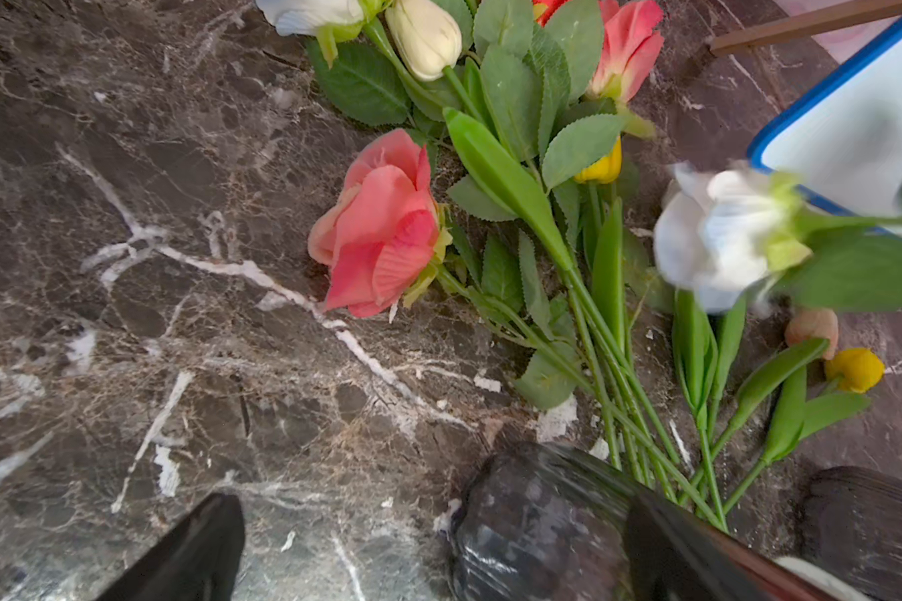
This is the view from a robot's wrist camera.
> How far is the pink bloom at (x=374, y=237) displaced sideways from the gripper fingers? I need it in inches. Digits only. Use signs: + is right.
-1.0
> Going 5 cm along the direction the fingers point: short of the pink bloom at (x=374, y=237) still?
Yep.
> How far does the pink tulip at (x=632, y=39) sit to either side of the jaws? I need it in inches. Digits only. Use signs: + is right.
4.7
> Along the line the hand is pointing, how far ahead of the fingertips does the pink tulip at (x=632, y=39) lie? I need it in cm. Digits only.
23.4
